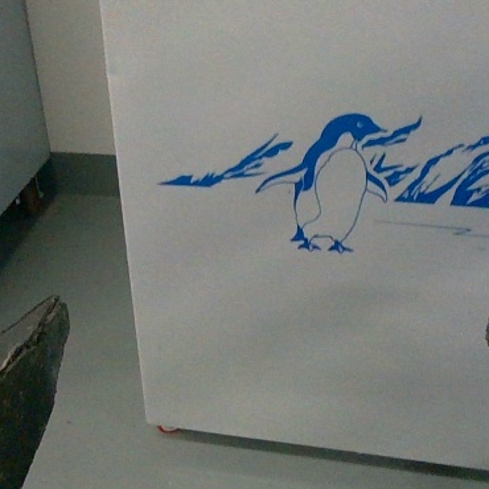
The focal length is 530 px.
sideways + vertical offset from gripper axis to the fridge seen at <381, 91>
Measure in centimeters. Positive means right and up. [9.7, -4.4]
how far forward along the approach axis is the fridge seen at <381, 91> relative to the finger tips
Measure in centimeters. 28.0
